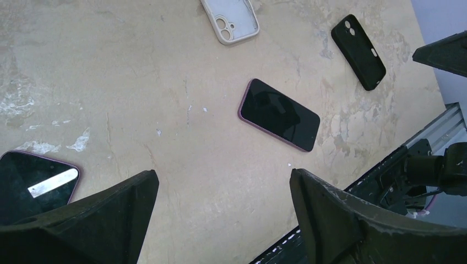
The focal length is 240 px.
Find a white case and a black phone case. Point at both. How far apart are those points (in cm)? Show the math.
White case: pixel (232, 11), depth: about 36.6 cm
Black phone case: pixel (356, 46), depth: about 47.5 cm
Difference in the image plane: about 24.8 cm
Depth difference = 47.5 - 36.6 = 10.9 cm
Total distance = sqrt(difference in the image plane^2 + depth difference^2) = sqrt(24.8^2 + 10.9^2) = 27.1 cm
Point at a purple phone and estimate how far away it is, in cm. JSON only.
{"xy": [270, 111], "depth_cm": 37.3}
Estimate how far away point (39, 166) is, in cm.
24.2
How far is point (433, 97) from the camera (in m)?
0.599
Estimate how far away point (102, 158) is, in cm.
27.5
